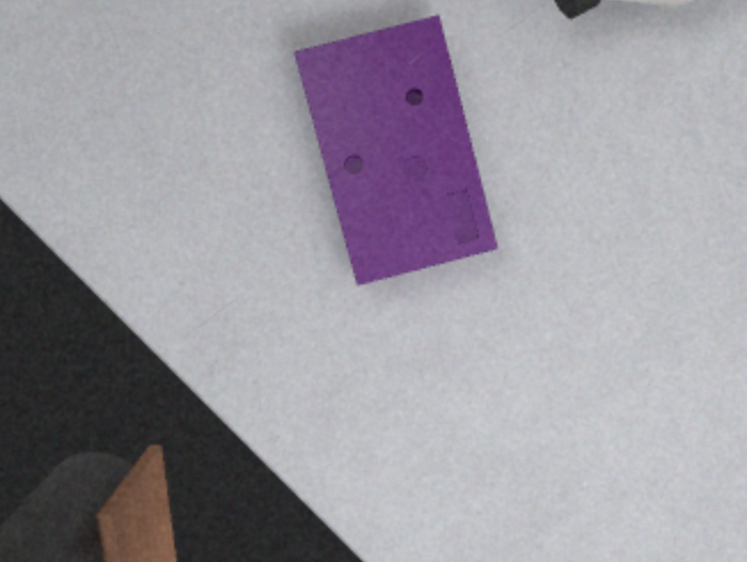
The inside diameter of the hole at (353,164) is 9 mm.
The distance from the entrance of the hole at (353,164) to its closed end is 6 mm.
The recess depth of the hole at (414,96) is 9 mm.
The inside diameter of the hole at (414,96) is 8 mm.
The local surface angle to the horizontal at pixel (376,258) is 0 deg.
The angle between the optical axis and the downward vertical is 3 deg.
